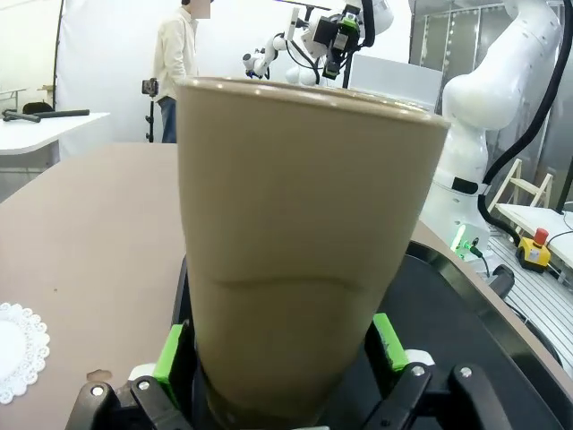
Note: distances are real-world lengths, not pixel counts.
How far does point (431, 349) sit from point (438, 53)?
15.000ft

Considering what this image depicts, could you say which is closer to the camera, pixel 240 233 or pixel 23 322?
pixel 240 233

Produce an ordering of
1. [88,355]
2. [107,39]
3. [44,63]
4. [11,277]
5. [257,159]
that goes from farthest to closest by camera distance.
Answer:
[44,63], [107,39], [11,277], [88,355], [257,159]

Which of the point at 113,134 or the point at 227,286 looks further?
the point at 113,134

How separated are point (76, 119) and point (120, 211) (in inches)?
35.47

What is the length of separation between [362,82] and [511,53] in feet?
5.564

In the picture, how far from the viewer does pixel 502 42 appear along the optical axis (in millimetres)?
462

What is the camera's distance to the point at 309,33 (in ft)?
1.921

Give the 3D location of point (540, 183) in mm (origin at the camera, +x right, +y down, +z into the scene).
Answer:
(2391, -323, 2344)

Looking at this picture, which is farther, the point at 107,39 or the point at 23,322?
the point at 107,39

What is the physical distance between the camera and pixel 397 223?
7.5 cm

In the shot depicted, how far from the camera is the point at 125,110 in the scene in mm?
2340

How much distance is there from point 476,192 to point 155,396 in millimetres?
659

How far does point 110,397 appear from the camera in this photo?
8.0 centimetres

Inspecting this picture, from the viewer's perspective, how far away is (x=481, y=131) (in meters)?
0.543

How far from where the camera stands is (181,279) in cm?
23.2

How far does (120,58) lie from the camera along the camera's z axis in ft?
6.976

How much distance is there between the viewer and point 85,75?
6.600ft

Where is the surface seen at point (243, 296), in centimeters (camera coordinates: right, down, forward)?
(-1.0, 2.0, 8.1)

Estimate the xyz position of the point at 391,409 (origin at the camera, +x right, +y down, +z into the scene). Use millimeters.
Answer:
(30, 53, 76)

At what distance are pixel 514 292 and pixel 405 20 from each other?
319.8 centimetres

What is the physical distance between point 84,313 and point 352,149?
0.729 feet

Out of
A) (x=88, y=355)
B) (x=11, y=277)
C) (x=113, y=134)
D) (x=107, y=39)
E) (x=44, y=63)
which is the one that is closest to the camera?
(x=88, y=355)
